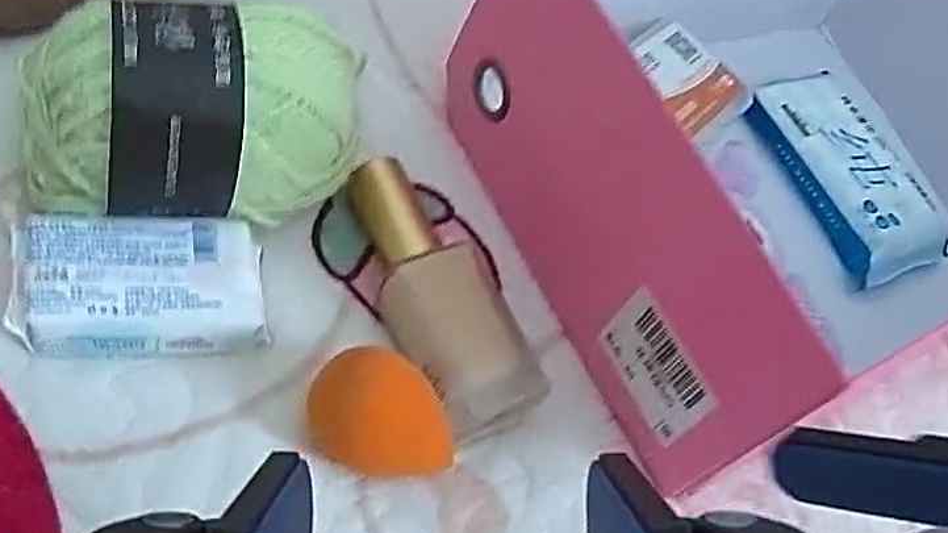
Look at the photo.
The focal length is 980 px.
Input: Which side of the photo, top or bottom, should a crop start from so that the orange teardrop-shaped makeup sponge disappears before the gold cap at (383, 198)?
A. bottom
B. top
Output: A
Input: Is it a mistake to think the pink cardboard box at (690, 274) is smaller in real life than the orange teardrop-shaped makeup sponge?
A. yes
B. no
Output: A
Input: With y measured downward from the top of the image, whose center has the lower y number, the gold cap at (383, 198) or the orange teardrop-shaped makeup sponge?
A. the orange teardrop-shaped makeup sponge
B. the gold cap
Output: B
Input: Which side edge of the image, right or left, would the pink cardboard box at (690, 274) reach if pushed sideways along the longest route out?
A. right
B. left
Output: B
